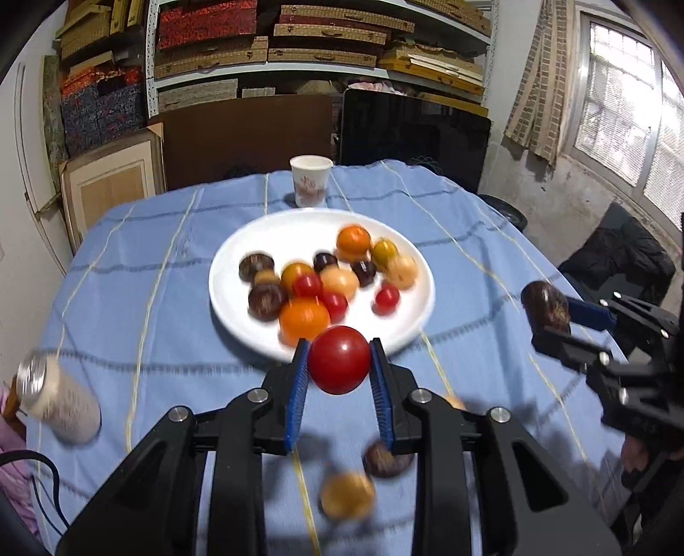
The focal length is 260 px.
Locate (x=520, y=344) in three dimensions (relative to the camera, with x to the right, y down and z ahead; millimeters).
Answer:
(224, 76, 259)

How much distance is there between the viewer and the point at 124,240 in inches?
13.76

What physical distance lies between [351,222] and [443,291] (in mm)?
166

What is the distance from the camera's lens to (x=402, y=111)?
3.571 feet

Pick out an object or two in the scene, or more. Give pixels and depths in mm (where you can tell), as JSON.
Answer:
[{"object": "dark chair", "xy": [620, 257]}, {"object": "paper cup", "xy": [311, 180], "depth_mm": 411}, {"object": "white plate", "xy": [240, 257], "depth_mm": 314}, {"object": "red tomato", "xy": [339, 358], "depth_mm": 102}, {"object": "drink can", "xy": [56, 398]}]

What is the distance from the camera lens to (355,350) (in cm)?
10.4

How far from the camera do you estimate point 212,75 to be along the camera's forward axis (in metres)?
0.801

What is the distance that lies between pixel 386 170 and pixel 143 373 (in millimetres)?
630

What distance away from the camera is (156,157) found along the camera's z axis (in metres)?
0.879

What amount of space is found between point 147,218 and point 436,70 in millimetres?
1489

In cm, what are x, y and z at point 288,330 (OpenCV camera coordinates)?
(-4.3, 4.2, 22.3)

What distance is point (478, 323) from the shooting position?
0.294 metres

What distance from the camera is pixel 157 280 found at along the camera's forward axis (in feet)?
0.971

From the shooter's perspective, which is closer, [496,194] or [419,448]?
[419,448]

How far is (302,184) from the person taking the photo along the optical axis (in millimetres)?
418

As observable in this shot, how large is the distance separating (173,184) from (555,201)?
2016 mm

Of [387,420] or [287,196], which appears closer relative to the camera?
[387,420]

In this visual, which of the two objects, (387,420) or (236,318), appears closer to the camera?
(387,420)
